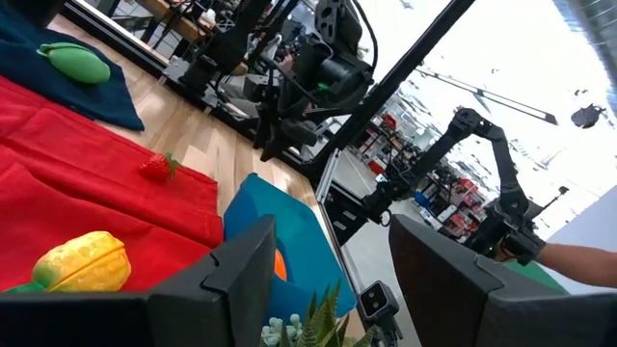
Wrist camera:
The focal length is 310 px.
If this photo were rotated a quarter turn clockwise, which part would the red cloth near <75, 192> end up in, top or bottom?
top

Answer false or true: in the wrist camera view, the gripper is to the left of the strawberry near <159, 167>.
false

Suppose the picture is shown in a mirror. Does the red cloth near <75, 192> then appear on the left?
no

